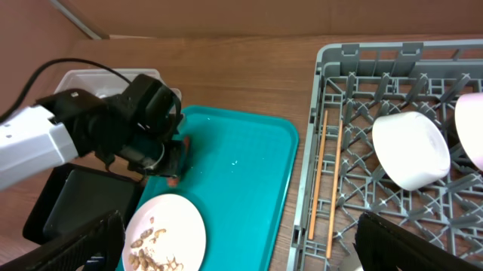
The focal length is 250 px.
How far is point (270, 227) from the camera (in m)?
0.444
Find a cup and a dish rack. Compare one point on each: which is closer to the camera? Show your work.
Cup: at (410, 144), depth ≈ 32.6 cm
Dish rack: at (400, 76), depth ≈ 46.5 cm
Depths: 32.6 < 46.5
Answer: cup
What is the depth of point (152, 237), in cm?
49.9
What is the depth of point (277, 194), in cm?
46.4
